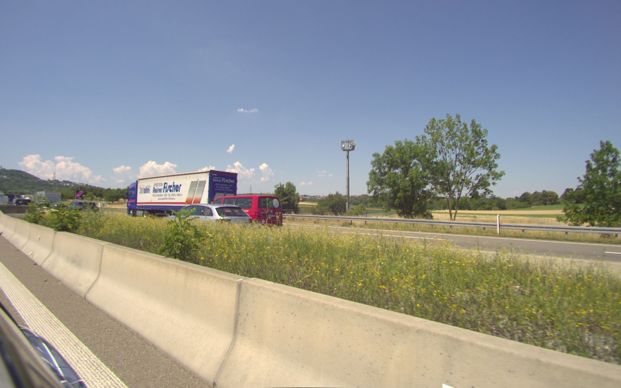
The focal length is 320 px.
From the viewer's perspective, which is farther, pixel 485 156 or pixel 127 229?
pixel 485 156

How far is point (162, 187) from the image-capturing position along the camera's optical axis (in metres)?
29.8

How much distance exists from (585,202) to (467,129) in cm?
839

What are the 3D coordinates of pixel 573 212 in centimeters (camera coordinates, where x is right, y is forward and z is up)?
(1607, 1938, -117)

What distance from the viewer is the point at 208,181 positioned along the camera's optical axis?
24878 millimetres

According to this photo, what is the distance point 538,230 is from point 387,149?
11.7 m

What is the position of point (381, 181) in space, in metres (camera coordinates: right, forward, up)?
(6.70, 28.49, 1.01)

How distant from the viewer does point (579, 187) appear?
18854 mm

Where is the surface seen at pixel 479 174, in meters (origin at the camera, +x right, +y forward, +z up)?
(12.19, 22.65, 1.29)

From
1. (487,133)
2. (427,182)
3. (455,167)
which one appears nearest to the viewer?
(487,133)

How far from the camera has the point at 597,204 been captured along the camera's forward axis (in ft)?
60.0

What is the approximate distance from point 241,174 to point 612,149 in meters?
23.7

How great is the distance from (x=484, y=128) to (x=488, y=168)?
2.90 m

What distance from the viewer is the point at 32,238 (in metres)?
9.09

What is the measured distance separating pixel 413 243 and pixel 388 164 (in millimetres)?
14684

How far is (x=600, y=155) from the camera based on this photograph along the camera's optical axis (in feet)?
60.4

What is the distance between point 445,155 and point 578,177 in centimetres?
785

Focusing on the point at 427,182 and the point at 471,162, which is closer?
the point at 471,162

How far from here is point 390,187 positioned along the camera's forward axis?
29.1m

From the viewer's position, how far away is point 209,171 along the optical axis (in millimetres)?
24744

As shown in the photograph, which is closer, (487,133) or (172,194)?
(487,133)

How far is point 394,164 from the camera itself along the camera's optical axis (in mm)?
27033

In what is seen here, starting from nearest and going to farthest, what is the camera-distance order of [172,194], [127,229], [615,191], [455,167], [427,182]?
[127,229]
[615,191]
[455,167]
[427,182]
[172,194]
